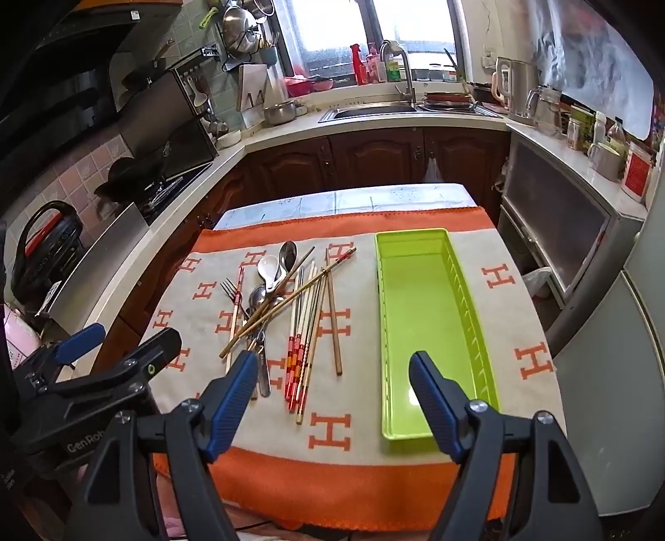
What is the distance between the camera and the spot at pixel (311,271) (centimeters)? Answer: 41.8 cm.
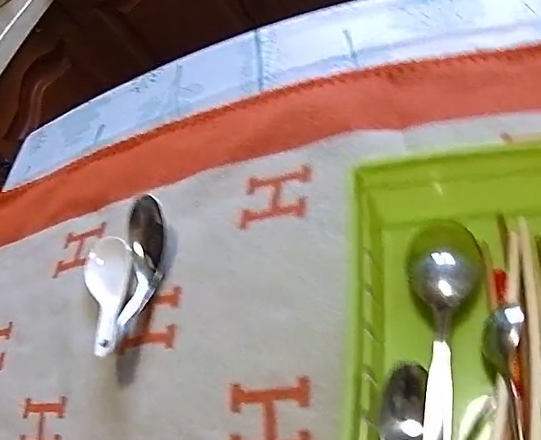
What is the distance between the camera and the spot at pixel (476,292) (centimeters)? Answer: 23.6 cm.
